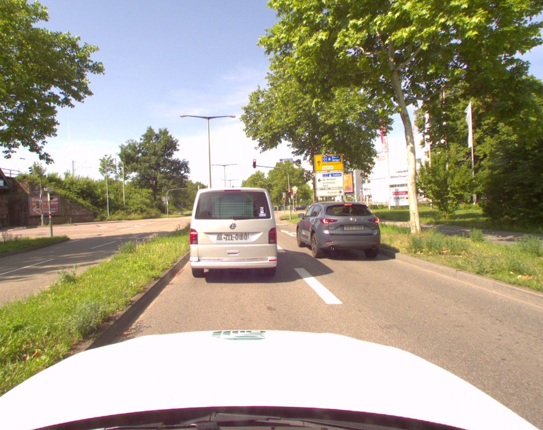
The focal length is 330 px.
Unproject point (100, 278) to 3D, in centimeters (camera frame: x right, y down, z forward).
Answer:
(-307, 112, 561)

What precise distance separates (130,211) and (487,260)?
5423 cm

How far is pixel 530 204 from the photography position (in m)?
16.4

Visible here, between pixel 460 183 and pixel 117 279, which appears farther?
pixel 460 183

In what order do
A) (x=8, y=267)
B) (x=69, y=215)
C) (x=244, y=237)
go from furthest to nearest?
(x=69, y=215) > (x=8, y=267) > (x=244, y=237)

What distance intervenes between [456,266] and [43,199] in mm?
49827

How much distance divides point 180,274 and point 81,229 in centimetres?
2881

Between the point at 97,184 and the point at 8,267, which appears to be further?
the point at 97,184

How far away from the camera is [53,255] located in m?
11.8

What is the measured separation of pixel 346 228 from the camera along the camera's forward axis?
899 cm

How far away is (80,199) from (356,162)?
139ft

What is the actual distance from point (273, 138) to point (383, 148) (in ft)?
65.1

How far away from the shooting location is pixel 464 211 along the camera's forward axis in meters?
29.1

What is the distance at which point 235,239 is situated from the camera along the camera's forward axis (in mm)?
6658

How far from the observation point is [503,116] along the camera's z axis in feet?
41.9

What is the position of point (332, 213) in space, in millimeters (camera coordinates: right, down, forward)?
(1598, -49, 9308)

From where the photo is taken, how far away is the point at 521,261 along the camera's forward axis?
8311 mm

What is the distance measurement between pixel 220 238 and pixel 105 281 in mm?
2176

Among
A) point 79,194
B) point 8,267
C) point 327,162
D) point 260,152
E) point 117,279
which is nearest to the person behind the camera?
point 117,279

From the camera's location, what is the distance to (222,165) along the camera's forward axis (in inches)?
2633

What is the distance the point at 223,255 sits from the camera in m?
6.48

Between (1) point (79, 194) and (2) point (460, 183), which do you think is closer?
(2) point (460, 183)

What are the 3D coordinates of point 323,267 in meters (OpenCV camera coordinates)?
(1.24, 1.27, 8.47)
